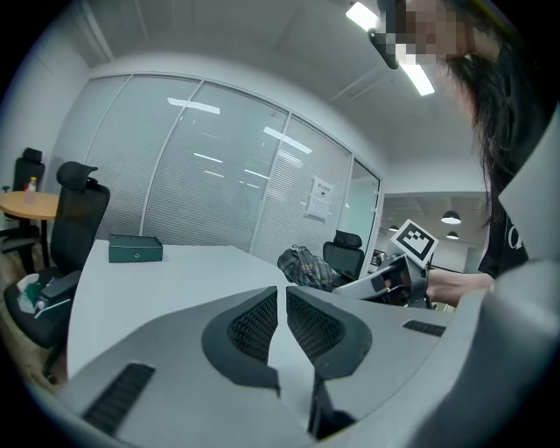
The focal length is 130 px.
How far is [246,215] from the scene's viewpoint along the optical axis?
1225 millimetres

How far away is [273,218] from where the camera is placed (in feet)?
4.378

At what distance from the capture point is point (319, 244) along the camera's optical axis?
1606mm

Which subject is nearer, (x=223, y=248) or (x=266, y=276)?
(x=266, y=276)

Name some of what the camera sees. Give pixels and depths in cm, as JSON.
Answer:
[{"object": "backpack", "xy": [306, 266], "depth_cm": 19.7}]

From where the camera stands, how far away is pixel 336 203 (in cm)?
163.2

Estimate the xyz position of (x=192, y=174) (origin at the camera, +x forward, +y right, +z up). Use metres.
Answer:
(0.983, -0.771, 0.429)

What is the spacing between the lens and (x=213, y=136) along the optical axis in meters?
1.000

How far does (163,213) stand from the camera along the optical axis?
3.019 feet

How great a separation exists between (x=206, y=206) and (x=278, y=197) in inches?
27.14

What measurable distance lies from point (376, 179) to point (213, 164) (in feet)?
8.346

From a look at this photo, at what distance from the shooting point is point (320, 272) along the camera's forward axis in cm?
19.0

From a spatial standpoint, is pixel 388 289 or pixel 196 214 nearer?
pixel 388 289

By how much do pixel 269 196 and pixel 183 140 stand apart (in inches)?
38.32

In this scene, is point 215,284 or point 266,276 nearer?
point 215,284

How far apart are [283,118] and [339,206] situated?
127.3cm

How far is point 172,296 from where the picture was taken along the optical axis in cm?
31.4

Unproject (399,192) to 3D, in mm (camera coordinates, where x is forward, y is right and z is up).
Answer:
(1834, 2084, 560)
